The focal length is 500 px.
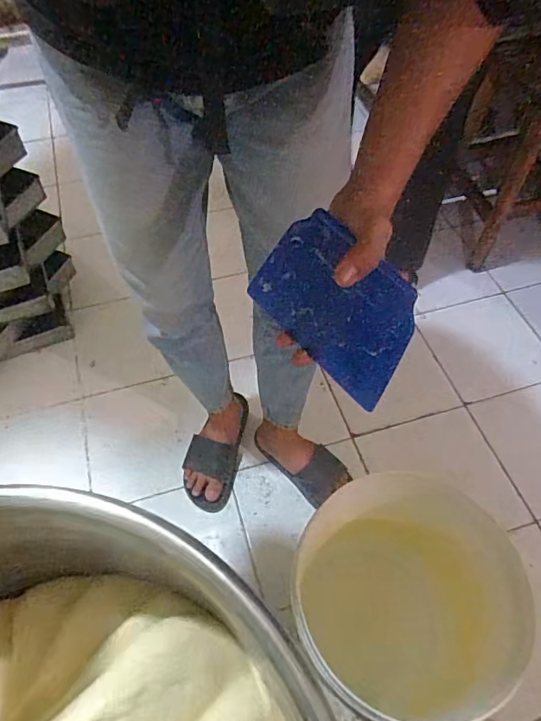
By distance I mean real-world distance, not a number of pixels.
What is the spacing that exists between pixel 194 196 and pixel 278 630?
0.544 meters

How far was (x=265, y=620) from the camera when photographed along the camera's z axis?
1.104 ft

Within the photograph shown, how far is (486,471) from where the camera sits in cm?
112.8

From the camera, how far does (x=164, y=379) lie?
4.135 feet

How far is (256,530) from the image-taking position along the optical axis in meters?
1.040

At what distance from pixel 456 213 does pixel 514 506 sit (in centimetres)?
95.5

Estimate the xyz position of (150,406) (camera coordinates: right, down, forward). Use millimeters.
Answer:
(-295, 114, 1226)

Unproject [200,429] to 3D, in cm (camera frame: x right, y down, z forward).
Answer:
(-16.5, 16.3, 117.9)

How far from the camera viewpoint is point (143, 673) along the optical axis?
47.0 cm

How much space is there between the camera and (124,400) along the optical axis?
4.043 ft

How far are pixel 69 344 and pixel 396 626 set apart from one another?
1.027m

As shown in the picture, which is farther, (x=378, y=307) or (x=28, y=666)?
(x=28, y=666)

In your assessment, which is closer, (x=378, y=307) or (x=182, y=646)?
(x=378, y=307)

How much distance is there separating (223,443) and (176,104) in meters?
0.720

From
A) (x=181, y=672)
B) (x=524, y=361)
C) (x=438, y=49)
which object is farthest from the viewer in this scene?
(x=524, y=361)

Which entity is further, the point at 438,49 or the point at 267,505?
the point at 267,505

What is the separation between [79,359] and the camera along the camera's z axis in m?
1.309

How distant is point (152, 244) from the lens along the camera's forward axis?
0.674 m

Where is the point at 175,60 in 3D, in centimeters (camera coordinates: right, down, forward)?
(-10.3, -32.2, 53.3)

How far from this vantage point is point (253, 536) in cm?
103.2

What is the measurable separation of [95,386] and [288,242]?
95.1cm

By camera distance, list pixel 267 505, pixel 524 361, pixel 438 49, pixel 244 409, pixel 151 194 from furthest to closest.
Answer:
pixel 524 361 → pixel 244 409 → pixel 267 505 → pixel 151 194 → pixel 438 49

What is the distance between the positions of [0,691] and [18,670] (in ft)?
0.066
